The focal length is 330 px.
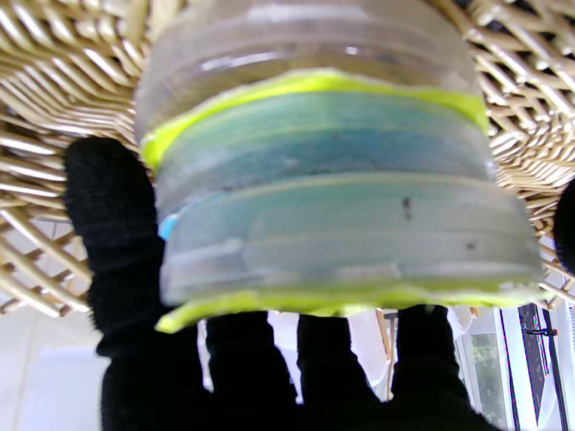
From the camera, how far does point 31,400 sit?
11.20 inches

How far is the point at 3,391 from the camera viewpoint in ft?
0.910

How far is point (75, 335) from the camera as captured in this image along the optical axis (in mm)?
312

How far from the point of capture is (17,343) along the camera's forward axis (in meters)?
0.291

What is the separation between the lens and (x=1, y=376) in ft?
0.916

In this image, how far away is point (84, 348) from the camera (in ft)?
1.027

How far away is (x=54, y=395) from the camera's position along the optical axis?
293mm

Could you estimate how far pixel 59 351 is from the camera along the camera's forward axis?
30.3 cm
